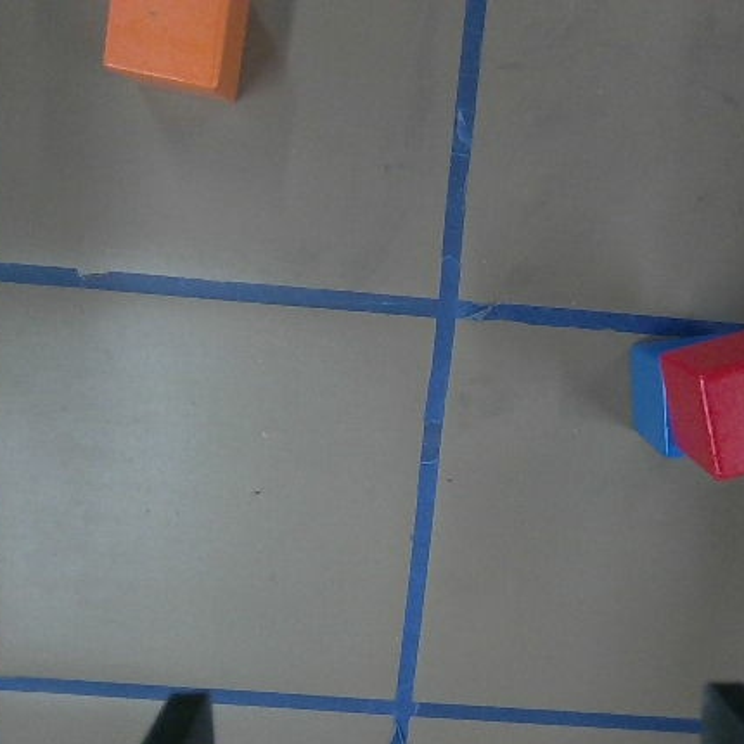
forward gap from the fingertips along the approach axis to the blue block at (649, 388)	250 millimeters.
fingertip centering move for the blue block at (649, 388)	116 millimeters right, 44 millimeters up.
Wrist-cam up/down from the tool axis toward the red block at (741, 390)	Up.
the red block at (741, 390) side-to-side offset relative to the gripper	133 millimeters right.
